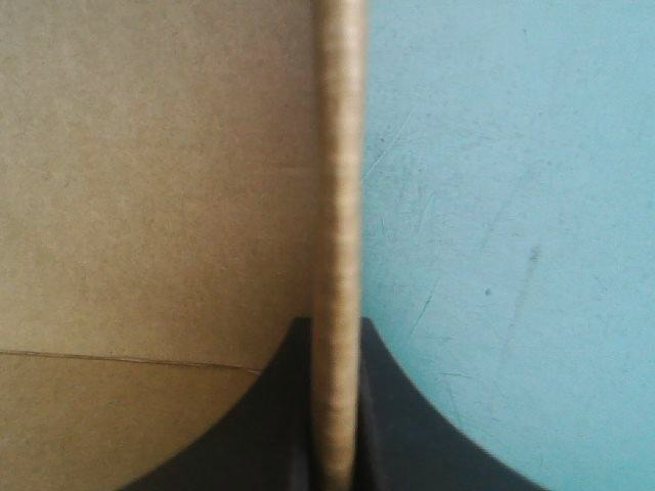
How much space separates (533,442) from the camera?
0.308 meters

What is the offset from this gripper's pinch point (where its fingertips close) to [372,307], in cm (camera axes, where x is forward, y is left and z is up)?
(19.5, -2.7, -2.2)

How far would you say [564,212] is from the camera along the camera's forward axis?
1.049 feet

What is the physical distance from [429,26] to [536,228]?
0.148m

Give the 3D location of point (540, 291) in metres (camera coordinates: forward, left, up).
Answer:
(0.316, -0.133, -0.043)

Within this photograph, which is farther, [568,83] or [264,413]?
[568,83]

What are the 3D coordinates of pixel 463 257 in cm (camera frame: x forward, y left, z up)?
(31.8, -8.6, -2.2)

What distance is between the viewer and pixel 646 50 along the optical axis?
1.076 ft

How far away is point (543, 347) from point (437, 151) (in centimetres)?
13.7

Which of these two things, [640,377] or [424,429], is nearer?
[424,429]

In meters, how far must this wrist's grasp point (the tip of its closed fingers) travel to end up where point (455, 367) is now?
0.214

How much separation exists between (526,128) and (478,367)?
0.154 metres

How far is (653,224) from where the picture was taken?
318 mm

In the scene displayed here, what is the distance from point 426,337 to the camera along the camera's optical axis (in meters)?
0.315

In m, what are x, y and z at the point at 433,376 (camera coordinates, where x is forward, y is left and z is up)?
(0.312, -0.066, -0.096)

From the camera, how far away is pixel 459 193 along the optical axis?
0.322 m

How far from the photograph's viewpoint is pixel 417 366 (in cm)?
31.3

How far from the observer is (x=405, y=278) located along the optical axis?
318mm

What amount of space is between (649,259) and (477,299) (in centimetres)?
10.9

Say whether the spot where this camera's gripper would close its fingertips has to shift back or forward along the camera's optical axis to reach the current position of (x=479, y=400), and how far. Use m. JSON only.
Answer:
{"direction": "forward", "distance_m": 0.188}

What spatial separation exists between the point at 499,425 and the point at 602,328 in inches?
3.39

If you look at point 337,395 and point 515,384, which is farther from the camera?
point 515,384

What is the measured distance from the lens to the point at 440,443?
72mm

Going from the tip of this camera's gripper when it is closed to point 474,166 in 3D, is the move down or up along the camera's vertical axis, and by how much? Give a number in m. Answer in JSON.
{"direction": "up", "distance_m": 0.068}
